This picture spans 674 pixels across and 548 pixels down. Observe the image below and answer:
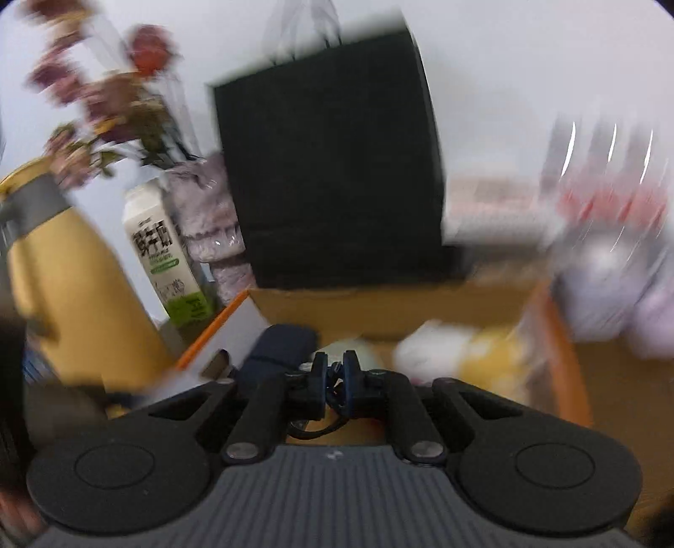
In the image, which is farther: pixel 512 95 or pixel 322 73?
pixel 512 95

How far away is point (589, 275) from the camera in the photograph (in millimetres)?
246

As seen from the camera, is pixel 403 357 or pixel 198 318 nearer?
pixel 403 357

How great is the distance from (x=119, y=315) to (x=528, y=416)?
321 mm

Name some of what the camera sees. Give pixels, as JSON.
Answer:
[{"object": "thin black cord", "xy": [337, 396]}]

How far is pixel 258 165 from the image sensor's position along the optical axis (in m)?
0.330

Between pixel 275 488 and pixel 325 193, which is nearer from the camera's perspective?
pixel 275 488

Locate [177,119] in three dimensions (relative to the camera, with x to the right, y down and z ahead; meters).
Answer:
(-0.209, -0.213, 0.330)

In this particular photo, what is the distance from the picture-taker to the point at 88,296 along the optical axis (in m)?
0.218

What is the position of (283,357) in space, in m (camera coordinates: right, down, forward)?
(-0.056, 0.076, 0.312)

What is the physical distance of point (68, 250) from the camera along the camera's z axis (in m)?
0.204

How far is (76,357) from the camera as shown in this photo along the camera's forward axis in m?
0.213

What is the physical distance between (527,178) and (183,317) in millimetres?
531

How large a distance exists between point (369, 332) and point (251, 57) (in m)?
0.404

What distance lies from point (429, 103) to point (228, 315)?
0.987 feet

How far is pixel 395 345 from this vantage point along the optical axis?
330 millimetres

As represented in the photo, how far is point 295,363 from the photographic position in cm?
30.8

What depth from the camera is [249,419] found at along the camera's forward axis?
6.8cm
